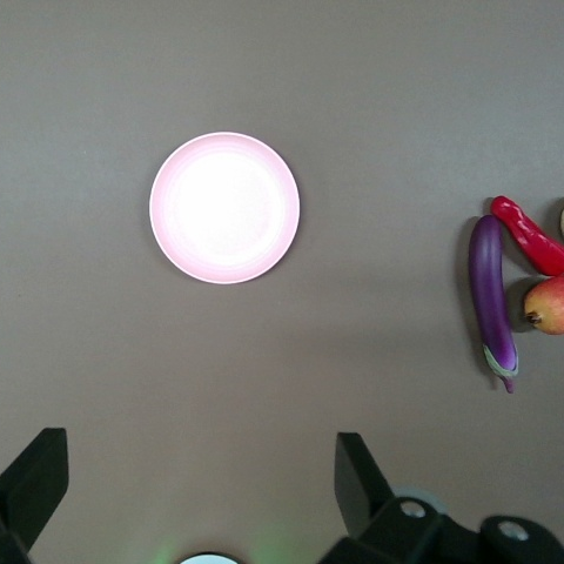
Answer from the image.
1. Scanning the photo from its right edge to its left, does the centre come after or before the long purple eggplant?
after
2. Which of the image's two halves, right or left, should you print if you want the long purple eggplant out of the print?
left
